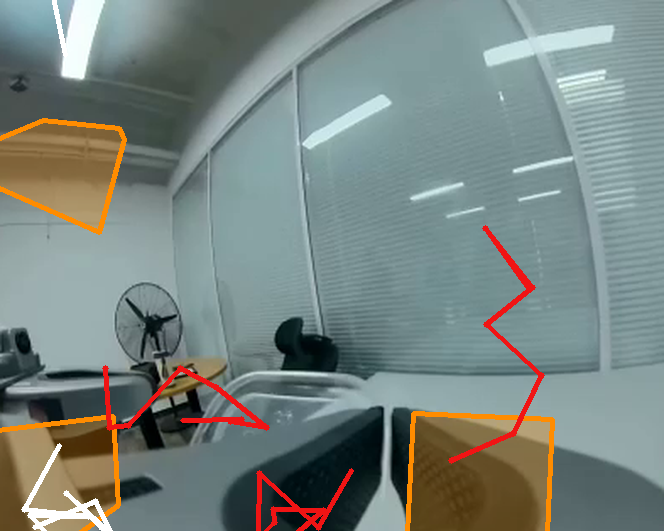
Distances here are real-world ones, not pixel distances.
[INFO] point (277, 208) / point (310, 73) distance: 75 centimeters
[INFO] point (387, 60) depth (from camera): 92 centimeters
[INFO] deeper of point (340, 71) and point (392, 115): point (340, 71)
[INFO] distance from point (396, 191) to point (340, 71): 72 centimeters
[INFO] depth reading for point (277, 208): 137 centimeters
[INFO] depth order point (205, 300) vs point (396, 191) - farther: point (205, 300)
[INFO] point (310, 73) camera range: 124 centimeters
